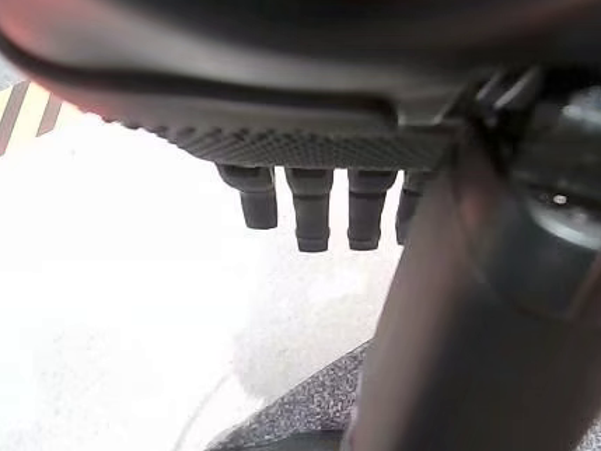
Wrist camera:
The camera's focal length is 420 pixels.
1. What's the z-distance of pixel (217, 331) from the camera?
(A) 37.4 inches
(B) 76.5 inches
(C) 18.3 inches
(C)
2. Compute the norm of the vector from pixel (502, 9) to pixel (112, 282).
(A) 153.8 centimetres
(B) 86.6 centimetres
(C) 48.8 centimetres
(C)
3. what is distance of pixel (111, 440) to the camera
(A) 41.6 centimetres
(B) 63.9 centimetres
(A)
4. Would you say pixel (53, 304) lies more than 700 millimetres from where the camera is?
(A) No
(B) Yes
(A)
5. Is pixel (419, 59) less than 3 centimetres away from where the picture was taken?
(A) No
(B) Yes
(A)
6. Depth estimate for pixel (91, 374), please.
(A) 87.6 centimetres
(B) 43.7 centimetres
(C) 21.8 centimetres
(B)
